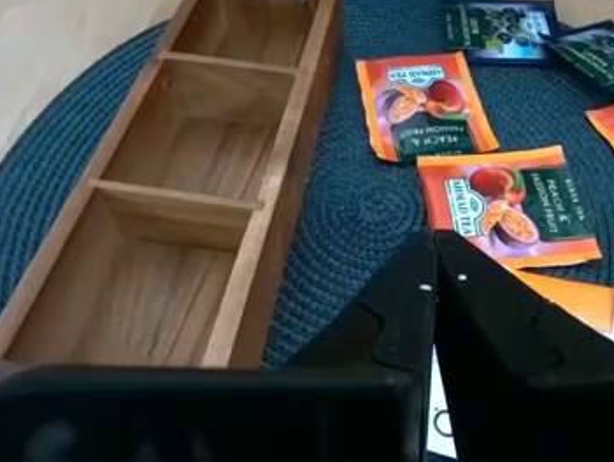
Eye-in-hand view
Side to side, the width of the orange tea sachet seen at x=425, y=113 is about 2.5 inches.
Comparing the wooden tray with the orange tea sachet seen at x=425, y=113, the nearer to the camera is the wooden tray.
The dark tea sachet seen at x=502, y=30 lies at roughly 14.0 inches from the camera.
